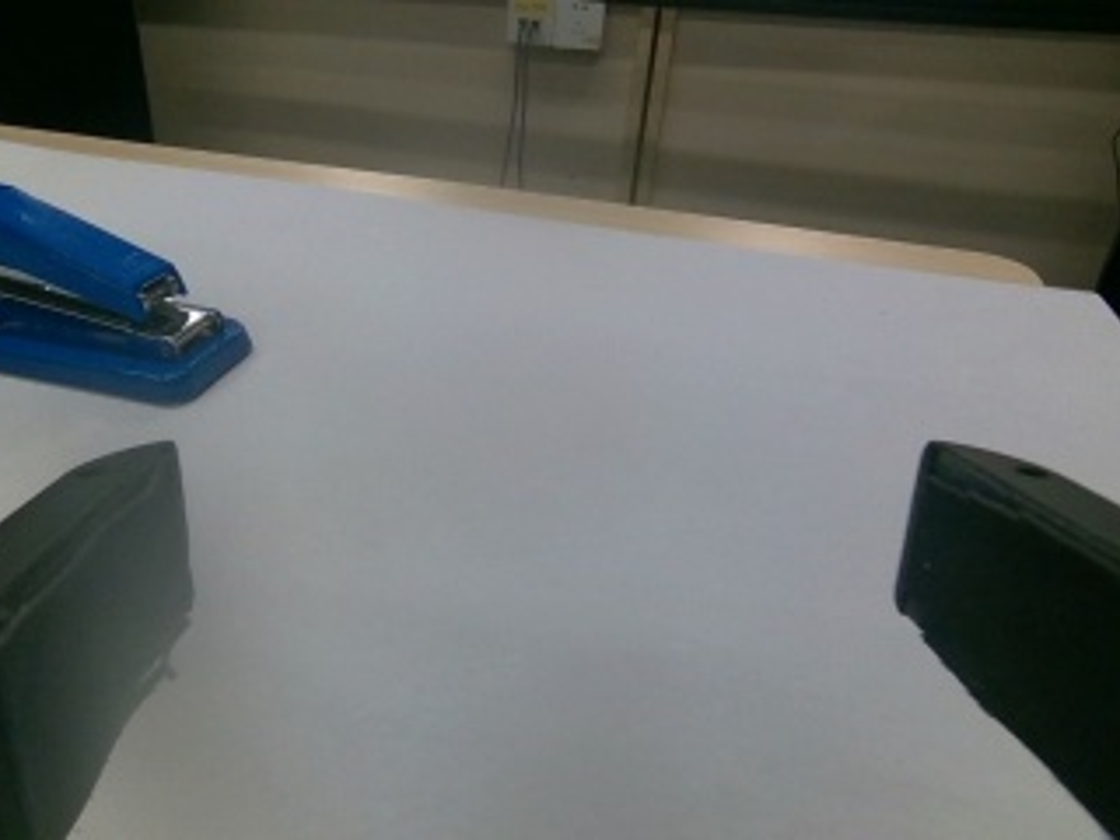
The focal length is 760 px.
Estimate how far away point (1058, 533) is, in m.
0.071
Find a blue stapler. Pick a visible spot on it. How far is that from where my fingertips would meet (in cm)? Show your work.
Where the fingertips would meet: pixel (531, 463), depth: about 11.2 cm
Blue stapler: pixel (54, 306), depth: about 27.2 cm
Ahead = object depth - fingertip depth = 27.2 - 11.2 = 16.0 cm
Right of the fingertips: about -15.9 cm
Down from the fingertips: about -4.7 cm
Distance = sqrt(ahead^2 + right^2 + down^2) = sqrt(16.0^2 + (-15.9)^2 + (-4.7)^2) = 23.0 cm
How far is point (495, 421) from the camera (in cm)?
25.6
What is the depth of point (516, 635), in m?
0.184
